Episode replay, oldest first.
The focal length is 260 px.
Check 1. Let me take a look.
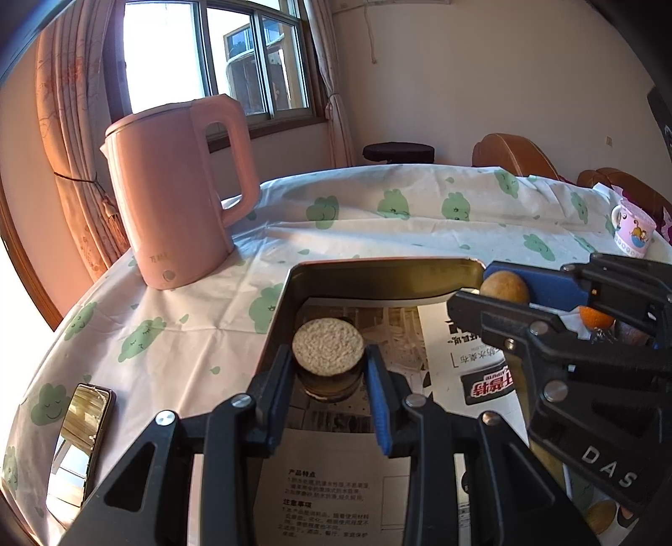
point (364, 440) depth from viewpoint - 12.7 centimeters
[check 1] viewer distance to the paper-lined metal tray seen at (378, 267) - 19.2 centimeters
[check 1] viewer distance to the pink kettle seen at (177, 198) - 23.4 centimeters
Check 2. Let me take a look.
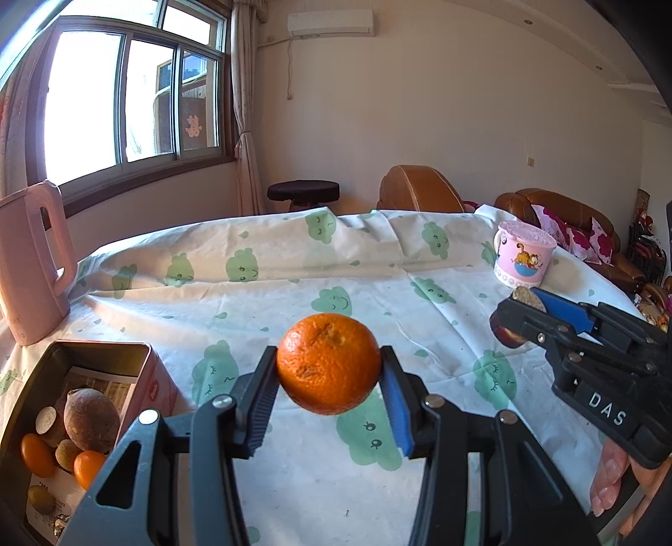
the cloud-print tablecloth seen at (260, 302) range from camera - 28.2 centimeters
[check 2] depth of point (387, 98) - 182.1 centimeters
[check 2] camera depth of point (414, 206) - 116.0 centimeters
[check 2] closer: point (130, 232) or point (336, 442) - point (336, 442)
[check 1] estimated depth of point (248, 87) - 122.7 centimeters
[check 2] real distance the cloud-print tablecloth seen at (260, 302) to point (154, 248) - 19.4 centimeters
